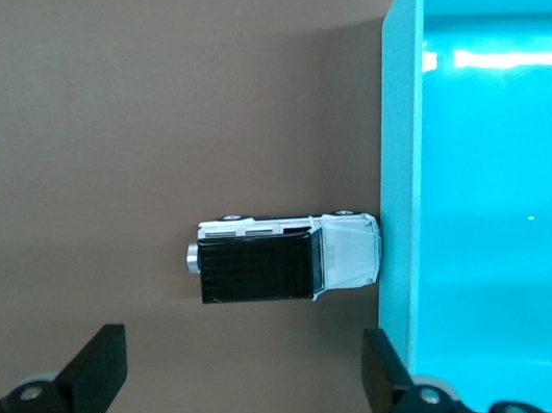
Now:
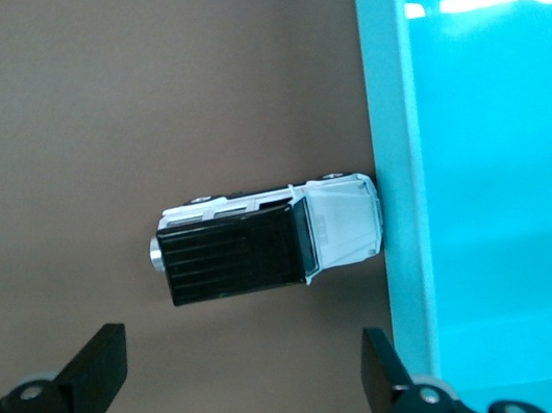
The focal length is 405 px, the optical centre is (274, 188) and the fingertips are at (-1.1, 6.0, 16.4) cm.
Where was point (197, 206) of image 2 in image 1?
[229, 223]
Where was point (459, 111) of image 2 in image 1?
[456, 172]
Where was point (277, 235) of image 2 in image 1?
[296, 256]
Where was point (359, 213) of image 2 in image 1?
[363, 247]
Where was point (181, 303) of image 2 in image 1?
[209, 301]
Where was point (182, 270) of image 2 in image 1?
[214, 275]
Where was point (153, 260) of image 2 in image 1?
[189, 263]
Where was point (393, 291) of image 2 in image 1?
[382, 316]
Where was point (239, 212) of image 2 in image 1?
[267, 233]
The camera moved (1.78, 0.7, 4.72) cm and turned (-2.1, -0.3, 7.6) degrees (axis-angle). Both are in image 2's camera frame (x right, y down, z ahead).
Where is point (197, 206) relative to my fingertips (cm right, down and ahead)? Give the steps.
In image 1: (229, 223)
Lens distortion: small
Without the rotation = (229, 223) rotated by (2.1, 0.3, -7.6) degrees = (235, 214)
Shift in x = 235 - 197 = 38 px
Pixels from centre = 235 - 274 = -39 px
Depth = (focal length * move right - pixels from centre * move ahead) / shift = (405 * 1.78 - (-39) * 4.72) / 38 = (720.9 - (-184.08)) / 38 = 904.98 / 38 = 23.8 cm
Right of the camera = (x - centre x) * depth / focal length = (197 - 274) * 23.8 / 405 = -4.5 cm
Down from the camera = (y - centre y) * depth / focal length = (206 - 188) * 23.8 / 405 = 1.1 cm
Offset = (right, down, depth) - fingertips = (-4.5, 1.1, 23.8) - (-1.1, 6.0, 16.4) = (-3.4, -4.9, 7.4) cm
Would closing now pinch that exact spot? no
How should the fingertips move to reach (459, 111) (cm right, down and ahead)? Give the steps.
In image 1: (456, 172)
Lens distortion: small
Without the rotation = (456, 172) rotated by (2.1, 0.3, -7.6) degrees = (454, 133)
Shift in y = 133 - 111 = 22 px
Pixels from centre = 133 - 188 = -55 px
Depth = (focal length * move down - pixels from centre * move ahead) / shift = (405 * 0.7 - (-55) * 4.72) / 22 = (283.5 - (-259.6)) / 22 = 543.1 / 22 = 24.7 cm
Right of the camera ~ 11.4 cm
Down from the camera ~ -4.8 cm
Offset = (right, down, depth) - fingertips = (11.4, -4.8, 24.7) - (-1.1, 6.0, 16.4) = (12.5, -10.8, 8.3) cm
Would closing now pinch that exact spot? no
